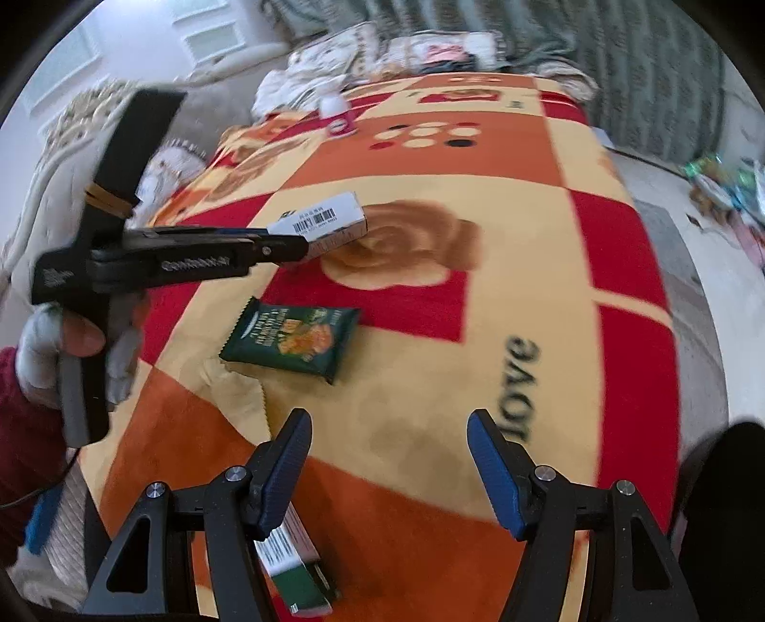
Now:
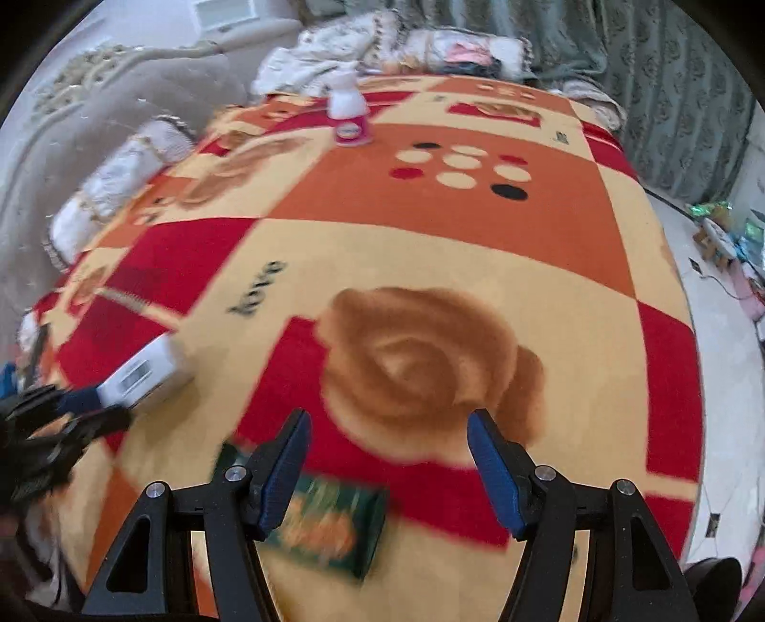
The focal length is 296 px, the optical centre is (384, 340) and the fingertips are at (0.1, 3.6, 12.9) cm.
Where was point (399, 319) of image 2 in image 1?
[373, 219]
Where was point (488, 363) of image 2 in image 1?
[436, 230]
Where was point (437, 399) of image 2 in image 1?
[398, 253]
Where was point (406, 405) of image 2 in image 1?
[377, 260]
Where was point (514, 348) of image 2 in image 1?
[455, 221]
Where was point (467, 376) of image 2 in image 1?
[420, 238]
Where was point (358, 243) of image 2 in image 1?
[346, 189]
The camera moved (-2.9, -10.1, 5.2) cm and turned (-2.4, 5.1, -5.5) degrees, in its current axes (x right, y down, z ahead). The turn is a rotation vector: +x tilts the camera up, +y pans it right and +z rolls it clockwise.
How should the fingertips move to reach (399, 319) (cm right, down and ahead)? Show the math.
Same point in image 1: (373, 219)
Lens distortion: too large to triangulate
Depth by eye ≈ 17.7 cm
Right of the camera = (x - centre x) · depth / focal length = (399 - 384) · 17.7 / 296 = 0.9 cm
Down from the camera = (y - centre y) · depth / focal length = (319 - 340) · 17.7 / 296 = -1.3 cm
Offset = (right, down, depth) - fingertips = (0.9, -1.3, 17.7) - (0.1, 3.6, 12.9) = (0.8, -4.9, 4.8) cm
Between the fingers? no
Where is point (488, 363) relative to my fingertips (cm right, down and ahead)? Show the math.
Same point in image 1: (436, 230)
Lens distortion: too large to triangulate
Depth by eye ≈ 15.6 cm
Right of the camera ≈ 5.7 cm
Down from the camera ≈ 1.3 cm
Offset = (right, down, depth) - fingertips = (5.7, 1.3, 15.6) - (0.1, 3.6, 12.9) = (5.6, -2.3, 2.7) cm
Between the fingers? no
